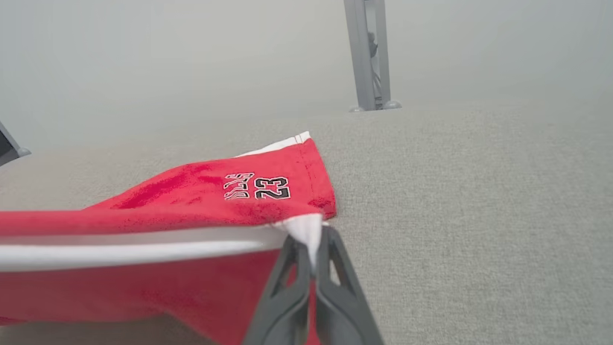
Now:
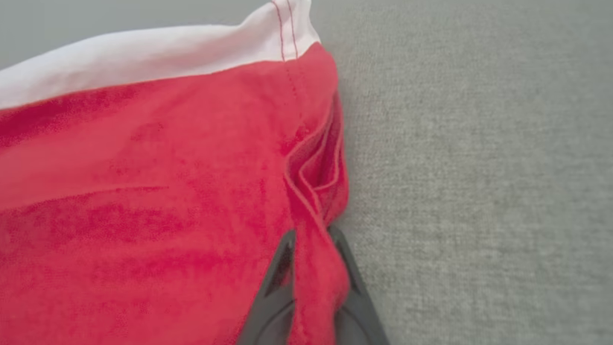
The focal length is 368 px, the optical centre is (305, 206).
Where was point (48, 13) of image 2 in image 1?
[95, 110]
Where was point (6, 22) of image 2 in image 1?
[58, 113]
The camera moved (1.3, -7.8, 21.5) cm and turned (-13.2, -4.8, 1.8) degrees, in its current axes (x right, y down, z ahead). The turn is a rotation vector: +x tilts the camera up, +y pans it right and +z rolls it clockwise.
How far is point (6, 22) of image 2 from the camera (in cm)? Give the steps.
Same point in image 1: (58, 113)
Lens distortion: too large to triangulate
Estimated depth ≈ 69.7 cm
